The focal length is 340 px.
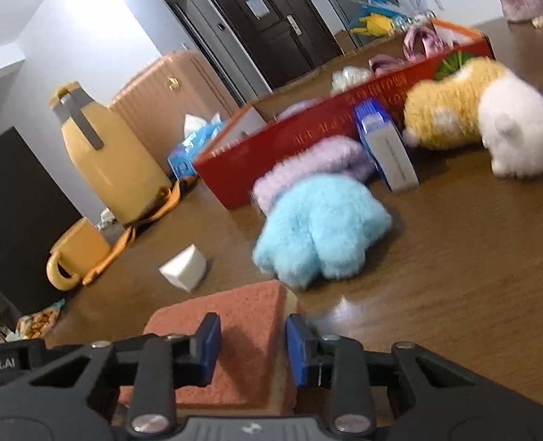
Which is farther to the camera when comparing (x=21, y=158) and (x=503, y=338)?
(x=21, y=158)

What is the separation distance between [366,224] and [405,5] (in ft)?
9.389

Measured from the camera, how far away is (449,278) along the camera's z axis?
6.30 inches

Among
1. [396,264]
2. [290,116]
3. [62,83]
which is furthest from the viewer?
[62,83]

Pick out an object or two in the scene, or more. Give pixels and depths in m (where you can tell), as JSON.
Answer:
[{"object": "blue-and-white box", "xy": [384, 148], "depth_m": 0.231}, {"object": "yellow-and-white plush animal", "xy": [484, 125], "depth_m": 0.191}, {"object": "yellow thermos", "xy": [104, 158], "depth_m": 0.593}, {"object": "long red box", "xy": [326, 131], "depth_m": 0.314}, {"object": "light-blue plush", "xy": [322, 227], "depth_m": 0.208}, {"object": "lilac plush", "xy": [313, 171]}]

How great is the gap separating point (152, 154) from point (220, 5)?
179.87 inches

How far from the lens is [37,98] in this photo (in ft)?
9.804

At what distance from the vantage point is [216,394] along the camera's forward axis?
0.395 feet

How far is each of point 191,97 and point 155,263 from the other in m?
0.405

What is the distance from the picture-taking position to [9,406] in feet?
0.151

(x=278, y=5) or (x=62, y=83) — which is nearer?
(x=62, y=83)

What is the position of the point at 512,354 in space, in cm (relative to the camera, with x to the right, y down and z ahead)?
(10.0, 5.2, 10.8)

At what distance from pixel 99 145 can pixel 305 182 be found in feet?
1.587

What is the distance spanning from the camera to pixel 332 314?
186mm

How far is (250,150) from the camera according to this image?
1.154 feet

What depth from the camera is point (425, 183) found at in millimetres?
237

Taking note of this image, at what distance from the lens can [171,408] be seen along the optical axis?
60 mm

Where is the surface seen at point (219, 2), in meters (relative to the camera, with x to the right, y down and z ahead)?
(-0.700, -3.150, 4.187)
